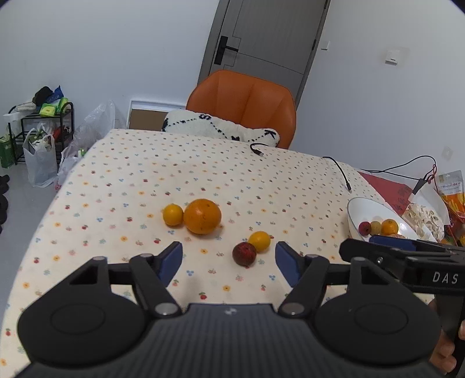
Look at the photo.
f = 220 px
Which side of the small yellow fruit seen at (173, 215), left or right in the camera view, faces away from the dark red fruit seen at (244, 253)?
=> left
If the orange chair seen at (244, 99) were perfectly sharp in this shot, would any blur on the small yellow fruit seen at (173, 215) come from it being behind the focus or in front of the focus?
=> in front of the focus
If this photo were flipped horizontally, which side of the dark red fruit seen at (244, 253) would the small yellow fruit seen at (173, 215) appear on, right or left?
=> right
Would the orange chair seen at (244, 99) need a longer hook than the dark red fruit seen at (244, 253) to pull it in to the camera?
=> yes
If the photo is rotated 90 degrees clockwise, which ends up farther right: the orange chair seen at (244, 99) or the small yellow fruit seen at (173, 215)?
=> the orange chair
